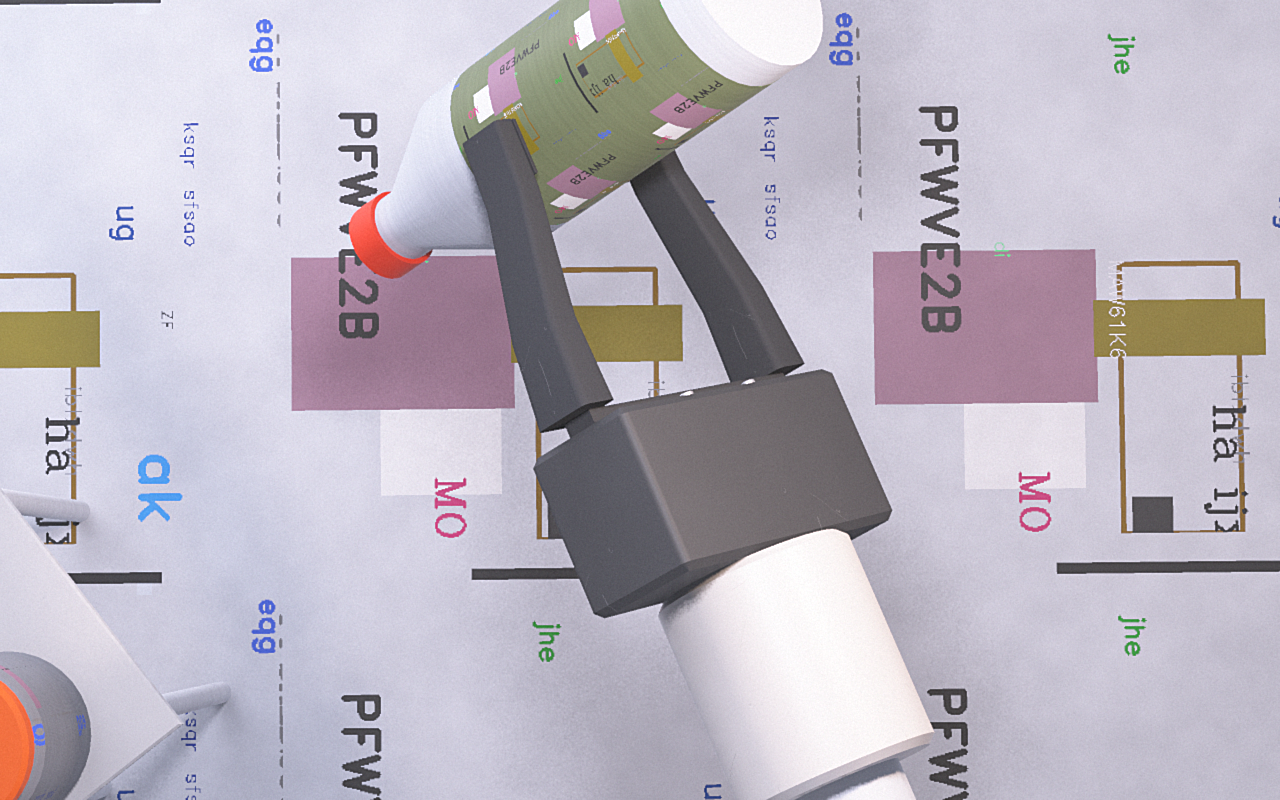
By my estimate, the bottle at (x=580, y=110) is one thousand one hundred fifty-five millimetres from the camera.
From the viewpoint of this photo, pixel (x=694, y=687) is one thousand one hundred fifty-two millimetres away.
The Euclidean distance from the bottle at (x=580, y=110) to pixel (x=646, y=600) measures one hundred sixty-nine millimetres.
Pixel (x=203, y=698) and pixel (x=826, y=743) sit about four hundred thirty millimetres from each other.
Along the camera's viewing axis, pixel (x=545, y=203) is one thousand one hundred eighty-nine millimetres out.
Comparing pixel (x=826, y=743) and pixel (x=237, y=691), the smaller distance from the camera belongs to pixel (x=826, y=743).
The camera sees pixel (x=587, y=530) at a depth of one thousand one hundred thirty-seven millimetres.
The direct distance between pixel (x=694, y=687) and pixel (x=545, y=203) works out to one hundred seventy-nine millimetres.
